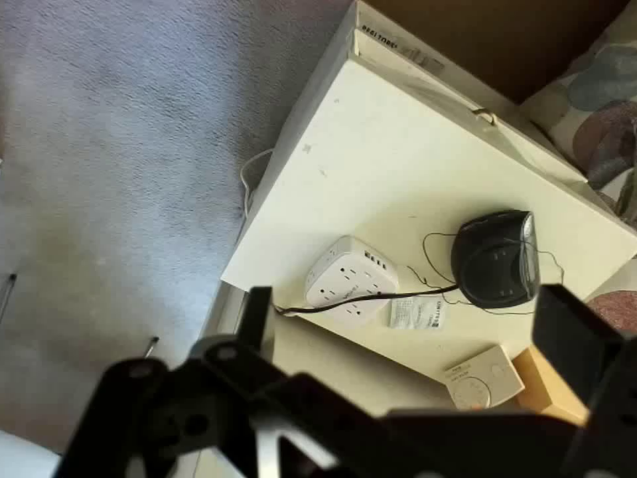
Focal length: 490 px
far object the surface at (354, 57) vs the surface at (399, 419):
The surface at (354, 57)
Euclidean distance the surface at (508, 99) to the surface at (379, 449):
122.8 centimetres
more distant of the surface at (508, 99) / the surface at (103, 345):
The surface at (103, 345)
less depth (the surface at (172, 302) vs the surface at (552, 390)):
The surface at (552, 390)
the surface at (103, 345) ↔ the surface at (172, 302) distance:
36.2 centimetres
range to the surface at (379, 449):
7.6 centimetres
